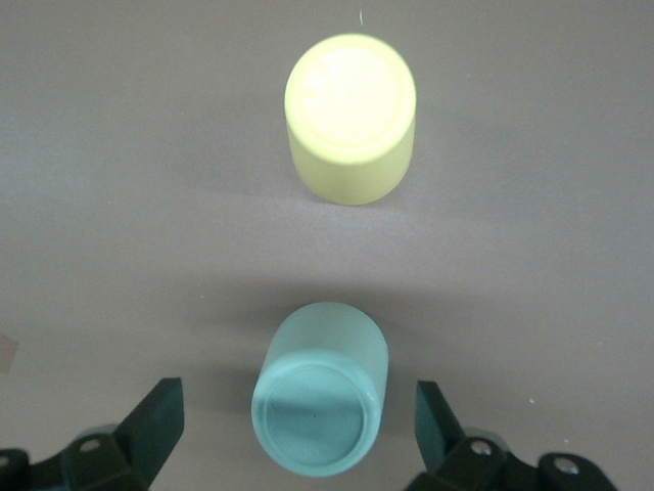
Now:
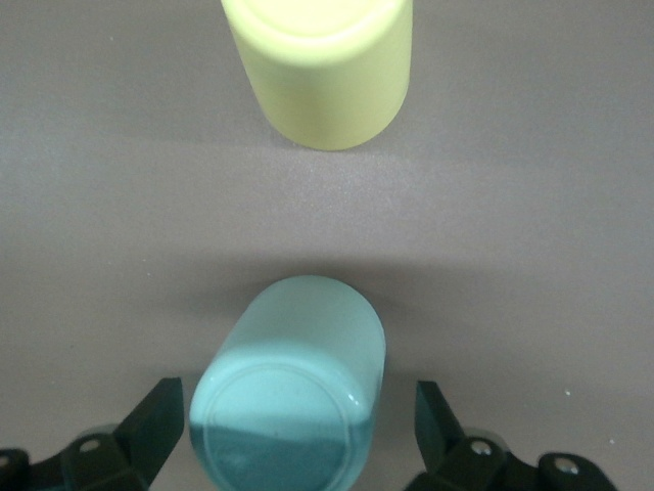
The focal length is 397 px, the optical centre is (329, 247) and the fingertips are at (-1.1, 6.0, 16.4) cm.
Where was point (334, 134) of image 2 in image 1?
[355, 197]
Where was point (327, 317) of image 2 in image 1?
[348, 335]
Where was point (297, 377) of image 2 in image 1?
[331, 376]
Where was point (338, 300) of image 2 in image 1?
[355, 322]
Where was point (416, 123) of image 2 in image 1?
[416, 186]
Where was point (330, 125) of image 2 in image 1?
[353, 192]
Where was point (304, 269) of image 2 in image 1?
[326, 297]
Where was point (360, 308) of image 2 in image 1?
[371, 329]
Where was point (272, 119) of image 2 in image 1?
[308, 183]
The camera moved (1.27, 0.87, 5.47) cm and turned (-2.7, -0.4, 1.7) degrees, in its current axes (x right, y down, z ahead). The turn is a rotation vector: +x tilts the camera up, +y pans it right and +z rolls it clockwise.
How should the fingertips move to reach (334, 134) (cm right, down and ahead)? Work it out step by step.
Same point in image 1: (355, 197)
Lens distortion: small
Corrected for the turn = (355, 197) rotated by (2.7, 0.4, -1.7) degrees = (356, 177)
Parallax in y = 177 - 134 = 43 px
Pixels from centre = 177 - 247 = -70 px
Depth = (focal length · move down - pixels from centre · move ahead) / parallax = (397 · 0.87 - (-70) · 5.47) / 43 = (345.39 - (-382.9)) / 43 = 728.29 / 43 = 16.9 cm
Right of the camera = (x - centre x) · depth / focal length = (334 - 329) · 16.9 / 397 = 0.2 cm
Down from the camera = (y - centre y) · depth / focal length = (134 - 247) · 16.9 / 397 = -4.8 cm
From the fingertips = (right, down, depth) - fingertips = (0.2, -4.8, 16.9) - (-1.1, 6.0, 16.4) = (1.3, -10.8, 0.5) cm
Is that point where the fingertips would close? no
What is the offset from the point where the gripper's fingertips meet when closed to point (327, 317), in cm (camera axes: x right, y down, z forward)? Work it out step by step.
Same point in image 1: (348, 335)
Lens distortion: small
Corrected for the turn = (348, 335) rotated by (2.7, 0.4, -1.7) degrees = (353, 315)
Parallax in x = 353 - 327 = 26 px
Pixels from centre = 353 - 329 = 24 px
Depth = (focal length · move right - pixels from centre · move ahead) / parallax = (397 · 1.27 - 24 · 5.47) / 26 = (504.19 - 131.28) / 26 = 372.91 / 26 = 14.3 cm
Right of the camera = (x - centre x) · depth / focal length = (327 - 329) · 14.3 / 397 = -0.1 cm
Down from the camera = (y - centre y) · depth / focal length = (317 - 247) · 14.3 / 397 = 2.5 cm
From the fingertips = (right, down, depth) - fingertips = (-0.1, 2.5, 14.3) - (-1.1, 6.0, 16.4) = (1.0, -3.5, -2.1) cm
Is that point where the fingertips would close? no
